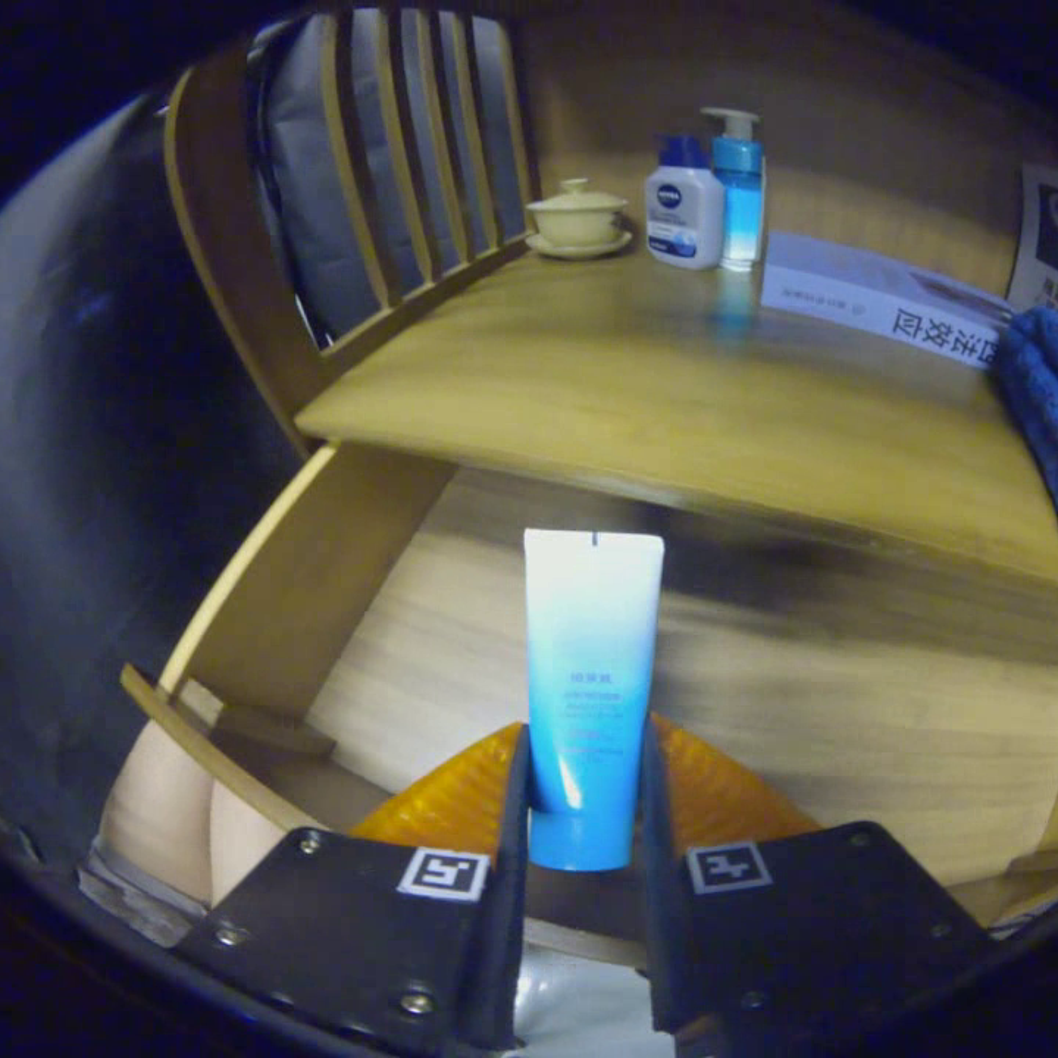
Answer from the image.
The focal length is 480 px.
The span of the white-to-blue plastic tube seen at (592, 570) from edge to edge is 32 millimetres.
